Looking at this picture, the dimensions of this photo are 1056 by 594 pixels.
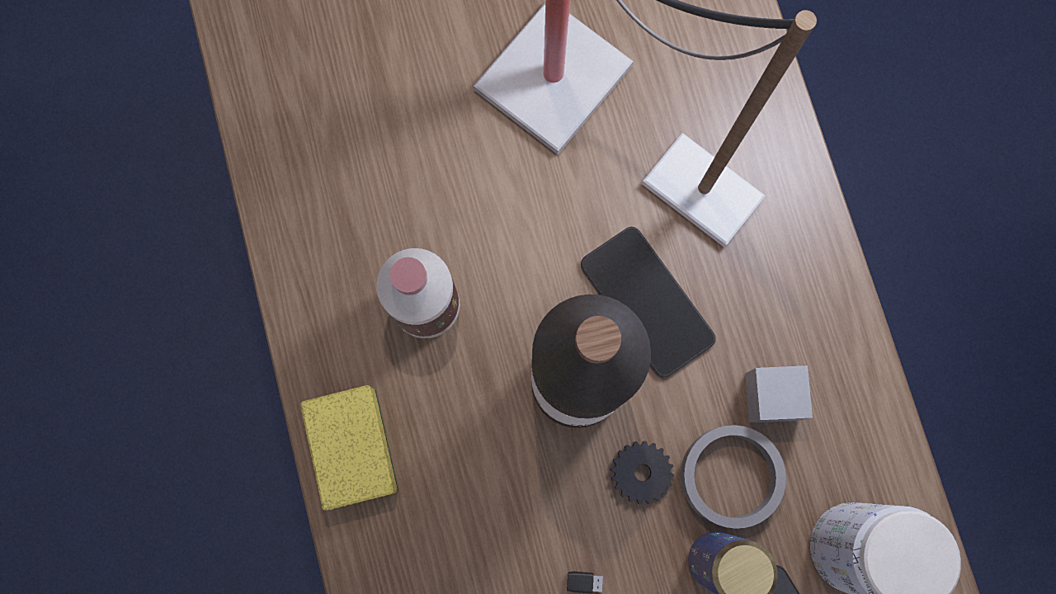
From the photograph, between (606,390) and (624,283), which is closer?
(606,390)

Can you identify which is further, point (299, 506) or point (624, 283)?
point (299, 506)

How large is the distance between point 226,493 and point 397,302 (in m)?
1.046

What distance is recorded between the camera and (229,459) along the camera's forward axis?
1.772 meters

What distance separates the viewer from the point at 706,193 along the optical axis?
3.240ft

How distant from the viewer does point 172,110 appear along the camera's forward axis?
1887 mm

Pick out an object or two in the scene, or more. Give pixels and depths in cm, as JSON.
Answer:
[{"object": "block", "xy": [778, 394], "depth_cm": 92.2}]

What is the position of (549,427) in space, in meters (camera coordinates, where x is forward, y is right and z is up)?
(0.964, 0.021, -0.125)

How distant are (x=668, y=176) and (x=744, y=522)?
0.338 metres

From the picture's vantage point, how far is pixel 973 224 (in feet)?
6.056

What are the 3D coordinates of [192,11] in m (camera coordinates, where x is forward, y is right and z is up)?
(1.041, -0.347, 0.296)

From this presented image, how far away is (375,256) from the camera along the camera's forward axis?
0.994m

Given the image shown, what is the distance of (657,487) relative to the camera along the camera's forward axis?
0.945 meters

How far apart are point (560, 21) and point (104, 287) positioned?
1.261 meters

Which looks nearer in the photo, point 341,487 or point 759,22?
point 759,22

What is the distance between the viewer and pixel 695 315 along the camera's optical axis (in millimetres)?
975

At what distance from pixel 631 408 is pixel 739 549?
19.5 centimetres

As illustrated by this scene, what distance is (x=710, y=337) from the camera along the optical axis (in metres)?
0.971
